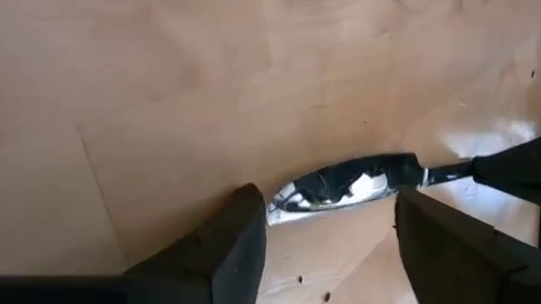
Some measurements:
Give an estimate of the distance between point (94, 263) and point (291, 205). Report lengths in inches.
2.3 inches.
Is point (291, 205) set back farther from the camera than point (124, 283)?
Yes.
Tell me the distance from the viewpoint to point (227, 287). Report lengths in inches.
2.7 inches.
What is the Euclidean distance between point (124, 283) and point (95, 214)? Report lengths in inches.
2.0 inches.
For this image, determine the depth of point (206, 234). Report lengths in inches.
2.9 inches.
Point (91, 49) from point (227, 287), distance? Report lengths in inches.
2.1 inches.
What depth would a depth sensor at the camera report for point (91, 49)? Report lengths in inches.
3.0 inches.
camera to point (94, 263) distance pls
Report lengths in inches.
3.3 inches.
